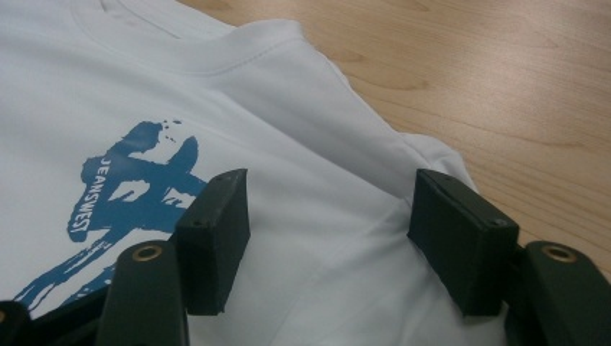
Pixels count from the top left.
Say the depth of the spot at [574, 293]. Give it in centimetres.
5.4
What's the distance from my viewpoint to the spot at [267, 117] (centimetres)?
11.7
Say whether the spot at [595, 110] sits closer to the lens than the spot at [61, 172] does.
No.
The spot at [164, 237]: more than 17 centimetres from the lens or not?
No.
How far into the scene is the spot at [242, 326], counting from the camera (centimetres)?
7.9
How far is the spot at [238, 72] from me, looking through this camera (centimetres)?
13.0
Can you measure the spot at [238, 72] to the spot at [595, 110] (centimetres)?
15.6
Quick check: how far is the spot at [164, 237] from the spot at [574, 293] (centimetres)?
9.4
